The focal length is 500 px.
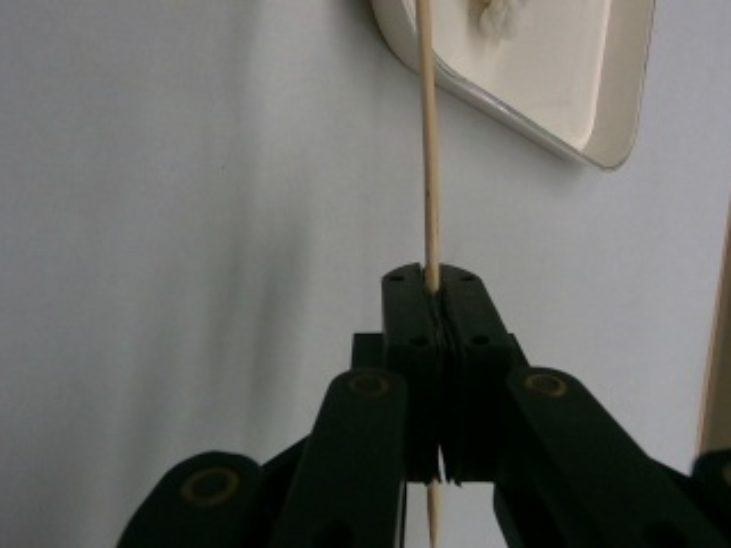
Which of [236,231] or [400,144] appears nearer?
[236,231]

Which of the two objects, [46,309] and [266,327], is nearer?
[46,309]

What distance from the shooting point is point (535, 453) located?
0.060 meters

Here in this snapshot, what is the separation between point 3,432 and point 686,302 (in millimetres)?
370

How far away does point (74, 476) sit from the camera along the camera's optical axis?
0.328ft

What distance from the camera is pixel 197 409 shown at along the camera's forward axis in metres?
0.115

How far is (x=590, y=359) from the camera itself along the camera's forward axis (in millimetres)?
243

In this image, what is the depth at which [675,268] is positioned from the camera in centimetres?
30.8

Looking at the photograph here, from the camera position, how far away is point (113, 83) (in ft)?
0.327

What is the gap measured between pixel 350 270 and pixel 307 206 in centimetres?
2.3

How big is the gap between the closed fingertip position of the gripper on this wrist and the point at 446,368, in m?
0.033

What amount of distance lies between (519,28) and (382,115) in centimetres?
5.8

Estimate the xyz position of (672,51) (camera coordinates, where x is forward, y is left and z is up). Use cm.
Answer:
(28.0, -17.9, 13.0)

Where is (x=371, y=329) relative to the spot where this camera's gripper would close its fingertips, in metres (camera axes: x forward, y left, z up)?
(0.035, 0.012, -0.010)

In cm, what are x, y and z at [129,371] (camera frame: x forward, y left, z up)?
(10.5, 4.9, -2.0)

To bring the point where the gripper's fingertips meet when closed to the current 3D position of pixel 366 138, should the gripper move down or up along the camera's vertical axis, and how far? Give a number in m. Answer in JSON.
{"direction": "up", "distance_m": 0.045}

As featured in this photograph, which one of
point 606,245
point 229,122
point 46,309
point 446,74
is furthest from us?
point 606,245

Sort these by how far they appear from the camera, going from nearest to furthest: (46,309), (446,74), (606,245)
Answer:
1. (46,309)
2. (446,74)
3. (606,245)

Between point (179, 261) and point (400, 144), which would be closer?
point (179, 261)

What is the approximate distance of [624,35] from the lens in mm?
218

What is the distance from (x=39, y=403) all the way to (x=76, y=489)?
2.0cm

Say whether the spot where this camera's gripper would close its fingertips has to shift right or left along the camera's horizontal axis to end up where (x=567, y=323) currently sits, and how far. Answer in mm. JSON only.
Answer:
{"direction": "right", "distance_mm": 80}

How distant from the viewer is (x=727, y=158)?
0.361 m

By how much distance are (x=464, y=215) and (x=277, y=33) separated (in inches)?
3.34

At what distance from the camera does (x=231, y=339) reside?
12.0 centimetres

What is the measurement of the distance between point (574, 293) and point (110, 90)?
0.201 metres

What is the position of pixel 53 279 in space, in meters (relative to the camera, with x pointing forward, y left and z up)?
(0.096, 0.059, -0.001)
